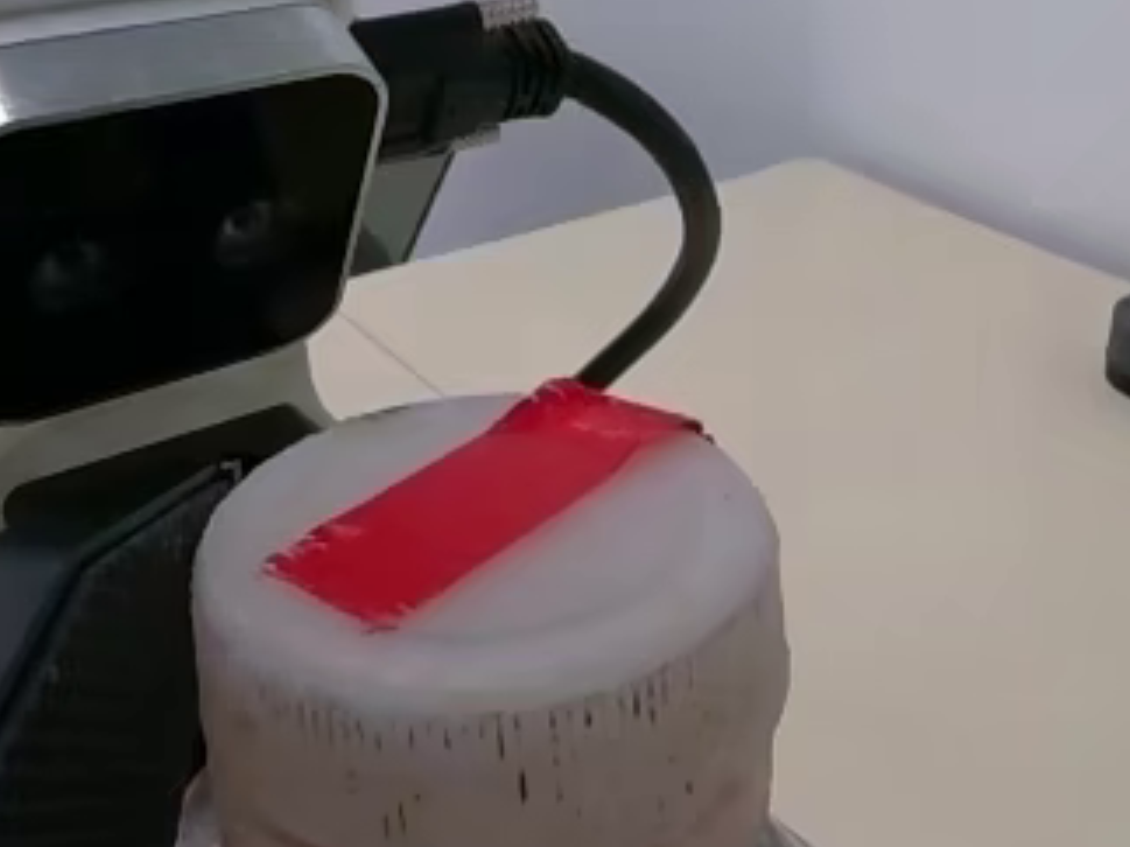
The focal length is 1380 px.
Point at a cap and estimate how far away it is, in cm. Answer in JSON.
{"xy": [502, 785], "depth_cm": 7.9}
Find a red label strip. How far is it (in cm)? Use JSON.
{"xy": [386, 558], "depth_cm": 8.8}
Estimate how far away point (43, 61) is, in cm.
12.1
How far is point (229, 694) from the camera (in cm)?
8.3
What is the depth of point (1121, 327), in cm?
65.3
